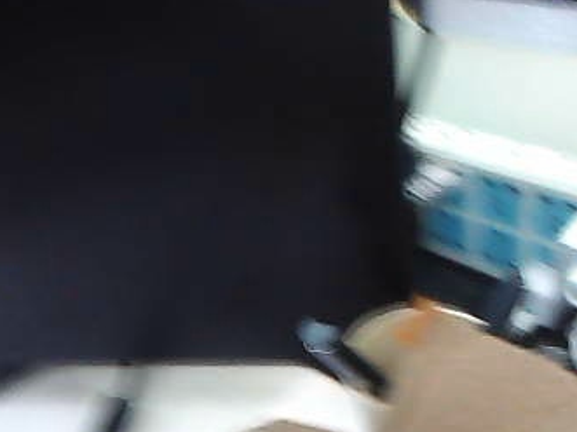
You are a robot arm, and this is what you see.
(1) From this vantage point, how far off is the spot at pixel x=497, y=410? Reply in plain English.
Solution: Depth: 0.256 m.
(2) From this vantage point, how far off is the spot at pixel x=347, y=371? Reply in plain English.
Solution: Depth: 0.349 m.
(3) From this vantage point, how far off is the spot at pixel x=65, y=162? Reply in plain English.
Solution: Depth: 0.375 m.
